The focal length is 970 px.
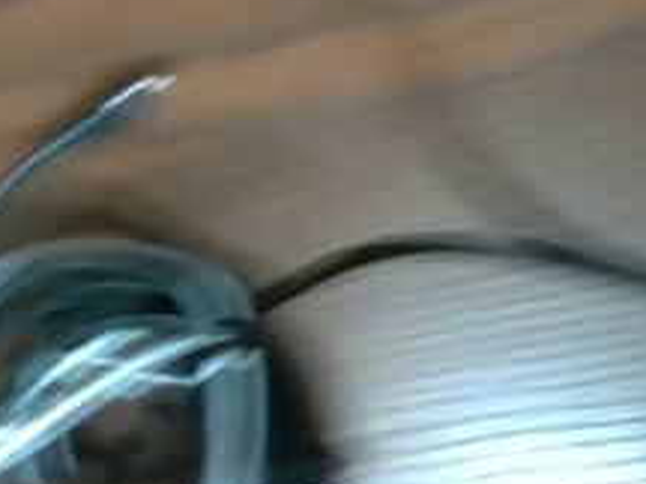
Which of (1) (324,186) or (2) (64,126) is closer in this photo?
(1) (324,186)

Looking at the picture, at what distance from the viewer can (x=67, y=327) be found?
10.65 inches

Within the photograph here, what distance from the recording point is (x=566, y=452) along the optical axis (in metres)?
0.235

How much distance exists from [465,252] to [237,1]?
83 mm

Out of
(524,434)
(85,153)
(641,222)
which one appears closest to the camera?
(641,222)

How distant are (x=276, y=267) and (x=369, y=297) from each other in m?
0.026

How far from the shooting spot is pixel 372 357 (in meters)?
0.248

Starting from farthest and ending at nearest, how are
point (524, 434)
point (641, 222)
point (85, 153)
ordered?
point (85, 153) > point (524, 434) > point (641, 222)

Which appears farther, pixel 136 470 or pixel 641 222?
pixel 136 470

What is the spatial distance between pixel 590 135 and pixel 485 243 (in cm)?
3.5

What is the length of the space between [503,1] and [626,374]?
0.091 meters

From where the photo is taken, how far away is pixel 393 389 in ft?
0.813

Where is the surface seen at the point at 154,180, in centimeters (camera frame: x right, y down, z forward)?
(-4.4, -1.6, 25.9)

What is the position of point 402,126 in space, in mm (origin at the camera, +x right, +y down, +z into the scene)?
(19, -27, 232)

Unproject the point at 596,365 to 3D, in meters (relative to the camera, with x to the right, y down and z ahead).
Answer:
(0.065, 0.030, 0.228)

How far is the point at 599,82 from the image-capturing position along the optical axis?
8.43 inches

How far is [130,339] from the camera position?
26.1 cm

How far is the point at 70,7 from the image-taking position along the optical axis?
257 mm

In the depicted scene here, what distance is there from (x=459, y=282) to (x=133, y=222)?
0.090 m

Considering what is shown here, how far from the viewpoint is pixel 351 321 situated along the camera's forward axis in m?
0.248

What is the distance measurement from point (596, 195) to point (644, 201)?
0.035 feet

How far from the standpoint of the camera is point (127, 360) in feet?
0.861

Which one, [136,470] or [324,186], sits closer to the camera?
[324,186]
